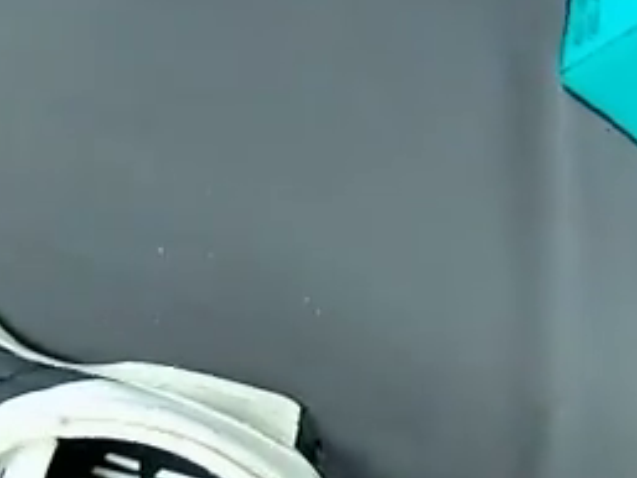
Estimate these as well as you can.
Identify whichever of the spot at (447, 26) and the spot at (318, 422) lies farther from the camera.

spot at (447, 26)

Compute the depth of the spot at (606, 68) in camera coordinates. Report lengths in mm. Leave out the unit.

237

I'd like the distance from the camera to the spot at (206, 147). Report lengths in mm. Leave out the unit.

217

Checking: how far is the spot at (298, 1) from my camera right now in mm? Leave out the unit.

237

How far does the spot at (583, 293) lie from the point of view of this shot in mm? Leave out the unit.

249

